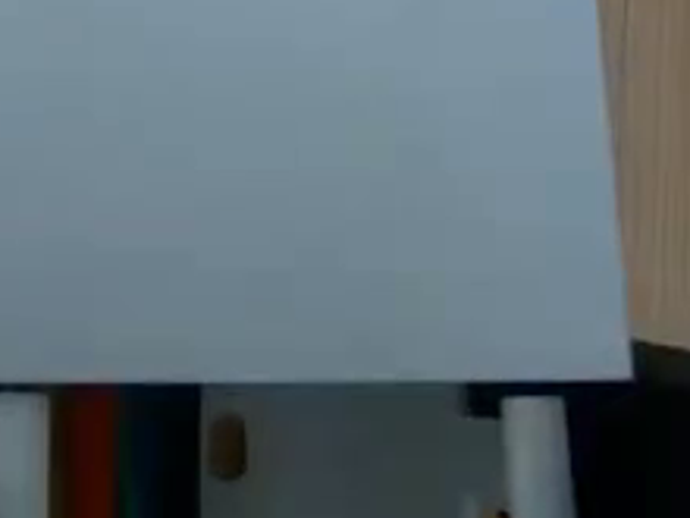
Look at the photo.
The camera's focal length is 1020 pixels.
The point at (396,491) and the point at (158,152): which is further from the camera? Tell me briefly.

The point at (396,491), it's more distant.

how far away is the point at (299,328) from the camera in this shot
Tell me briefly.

About 7.6 cm from the camera.

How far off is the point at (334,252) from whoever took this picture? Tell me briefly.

7.6 cm.

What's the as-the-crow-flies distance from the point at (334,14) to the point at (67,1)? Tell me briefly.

They're about 2.1 cm apart.

